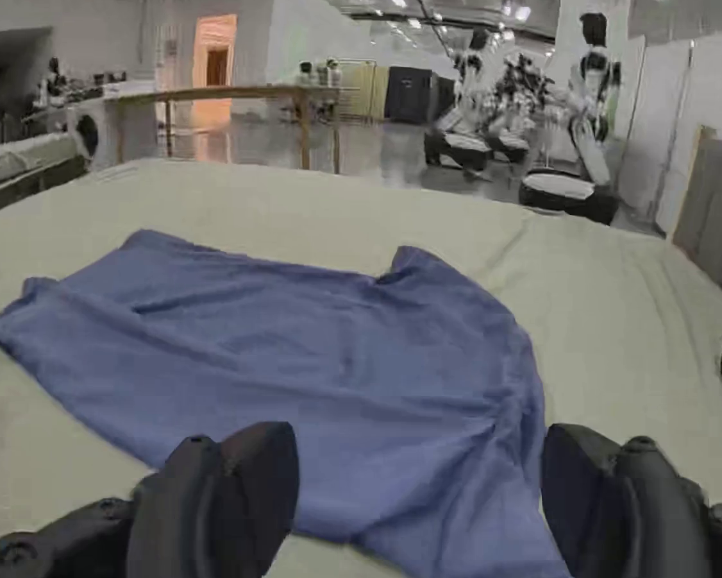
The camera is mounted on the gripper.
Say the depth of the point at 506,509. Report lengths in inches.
8 inches.
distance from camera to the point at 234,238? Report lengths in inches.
25 inches.
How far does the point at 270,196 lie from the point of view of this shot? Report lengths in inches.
34 inches.
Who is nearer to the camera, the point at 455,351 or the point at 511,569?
The point at 511,569.
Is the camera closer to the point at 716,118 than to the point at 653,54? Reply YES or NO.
YES.
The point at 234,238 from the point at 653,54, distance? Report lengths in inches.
165 inches.
